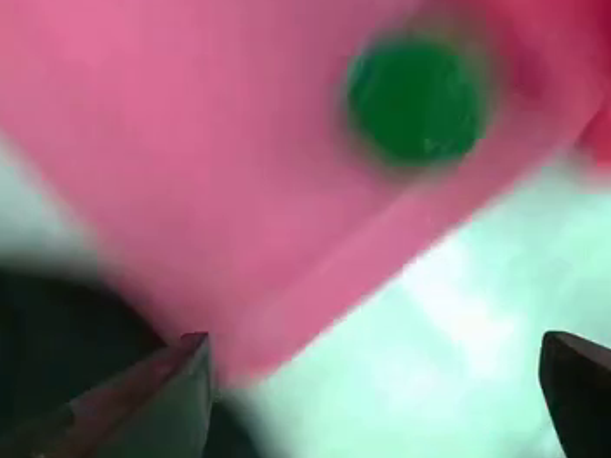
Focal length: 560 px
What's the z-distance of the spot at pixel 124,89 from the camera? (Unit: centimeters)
27.5
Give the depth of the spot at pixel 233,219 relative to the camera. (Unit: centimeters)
28.5
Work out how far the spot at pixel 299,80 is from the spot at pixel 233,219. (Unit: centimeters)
7.4
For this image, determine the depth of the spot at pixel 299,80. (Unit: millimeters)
267
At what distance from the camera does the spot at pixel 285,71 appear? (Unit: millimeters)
267
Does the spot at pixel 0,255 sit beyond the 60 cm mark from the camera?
No
